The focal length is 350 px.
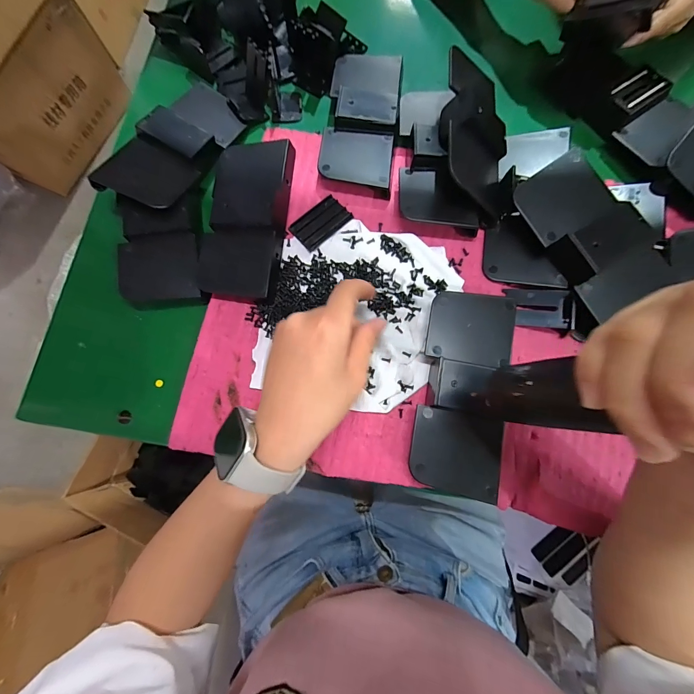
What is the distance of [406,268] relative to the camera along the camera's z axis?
1.060 feet

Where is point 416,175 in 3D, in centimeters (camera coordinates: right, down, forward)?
(6.6, -16.2, 32.7)

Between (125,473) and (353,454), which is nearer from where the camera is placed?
(353,454)

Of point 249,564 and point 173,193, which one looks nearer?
point 173,193

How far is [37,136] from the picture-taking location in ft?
3.77

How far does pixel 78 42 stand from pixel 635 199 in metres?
1.57

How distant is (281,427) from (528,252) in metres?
0.27

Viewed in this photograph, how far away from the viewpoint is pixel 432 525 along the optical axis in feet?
1.52

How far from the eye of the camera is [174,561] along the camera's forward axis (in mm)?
272

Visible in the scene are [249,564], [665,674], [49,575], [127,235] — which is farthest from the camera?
[49,575]

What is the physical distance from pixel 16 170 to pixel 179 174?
4.528 ft

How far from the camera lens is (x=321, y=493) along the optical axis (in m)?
0.53

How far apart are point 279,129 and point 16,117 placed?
50.45 inches

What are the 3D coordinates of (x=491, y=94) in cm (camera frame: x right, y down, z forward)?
(14.9, -26.0, 35.5)

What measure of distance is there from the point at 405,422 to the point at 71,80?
1557 mm

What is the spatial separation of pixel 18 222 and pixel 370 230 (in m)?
1.60

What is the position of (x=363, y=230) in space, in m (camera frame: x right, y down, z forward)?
(0.017, -0.113, 0.334)

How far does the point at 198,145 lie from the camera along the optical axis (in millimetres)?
333

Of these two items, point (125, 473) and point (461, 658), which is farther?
point (125, 473)

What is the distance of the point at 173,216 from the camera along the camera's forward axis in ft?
1.07

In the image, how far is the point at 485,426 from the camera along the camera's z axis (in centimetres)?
27.7

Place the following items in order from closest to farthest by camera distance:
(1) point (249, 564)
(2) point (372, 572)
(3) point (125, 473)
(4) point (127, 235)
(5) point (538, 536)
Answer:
(4) point (127, 235)
(2) point (372, 572)
(1) point (249, 564)
(5) point (538, 536)
(3) point (125, 473)

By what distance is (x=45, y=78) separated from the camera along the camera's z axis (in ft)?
3.44
